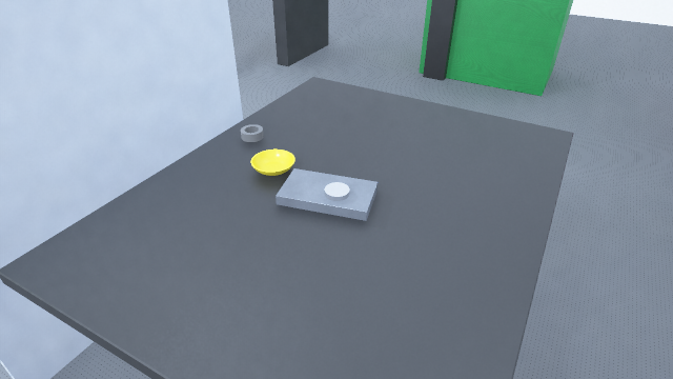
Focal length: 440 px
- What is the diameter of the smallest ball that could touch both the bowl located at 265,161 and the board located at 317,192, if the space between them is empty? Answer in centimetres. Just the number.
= 0.8
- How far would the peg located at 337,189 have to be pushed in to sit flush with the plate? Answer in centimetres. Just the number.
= 1.0
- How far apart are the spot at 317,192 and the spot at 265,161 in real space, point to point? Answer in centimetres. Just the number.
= 17.0
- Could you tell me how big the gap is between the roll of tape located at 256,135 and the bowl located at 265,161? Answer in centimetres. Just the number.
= 8.4
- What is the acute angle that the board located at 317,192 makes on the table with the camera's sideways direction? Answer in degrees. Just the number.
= 16
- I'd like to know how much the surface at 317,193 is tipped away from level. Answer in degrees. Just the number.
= 0
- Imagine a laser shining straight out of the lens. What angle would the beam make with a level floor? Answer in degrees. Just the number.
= 35
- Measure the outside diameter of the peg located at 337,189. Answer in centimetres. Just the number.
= 4.5
